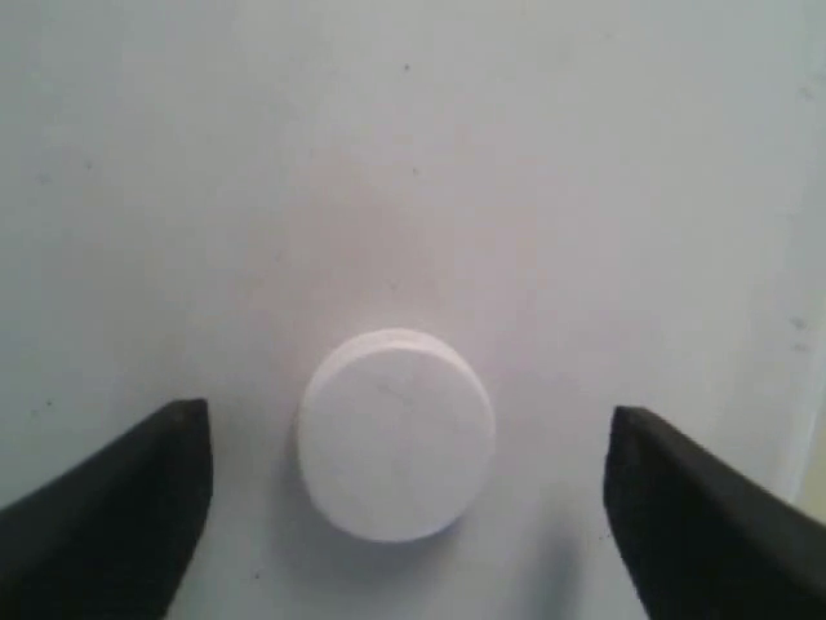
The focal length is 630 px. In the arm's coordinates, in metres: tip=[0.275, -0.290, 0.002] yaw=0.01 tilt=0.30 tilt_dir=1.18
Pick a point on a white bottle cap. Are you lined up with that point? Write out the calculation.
White bottle cap: pixel (396, 438)
Where the gripper would land: (416, 443)
Error right in the image ≈ -0.004 m
Error up in the image ≈ 0.001 m
Image right, in the arm's axes = (cos(yaw), sin(yaw)) = (cos(0.01), sin(0.01)) = (1.000, 0.010)
Image up, in the arm's axes = (-sin(yaw), cos(yaw)) = (-0.010, 1.000)
Move = error right * image right + error up * image up = -0.004 * (1.000, 0.010) + 0.001 * (-0.010, 1.000) = (-0.004, 0.001) m
New position = tip + move = (0.275, -0.290) + (-0.004, 0.001) = (0.271, -0.289) m
Length of the move = sqrt((-0.004)^2 + 0.001^2) = 0.004 m
Lined up (within 0.02 m)? 0.004 < 0.02, so yes
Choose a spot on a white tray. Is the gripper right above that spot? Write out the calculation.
White tray: pixel (389, 155)
Where the gripper would land: (416, 443)
Error right in the image ≈ -0.004 m
Error up in the image ≈ 0.056 m
Image right, in the arm's axes = (cos(yaw), sin(yaw)) = (cos(0.01), sin(0.01)) = (1.000, 0.010)
Image up, in the arm's axes = (-sin(yaw), cos(yaw)) = (-0.010, 1.000)
Move = error right * image right + error up * image up = -0.004 * (1.000, 0.010) + 0.056 * (-0.010, 1.000) = (-0.005, 0.056) m
New position = tip + move = (0.275, -0.290) + (-0.005, 0.056) = (0.270, -0.234) m
Length of the move = sqrt((-0.005)^2 + 0.056^2) = 0.056 m
Lined up (within 0.02 m)? 0.056 >= 0.02, so no
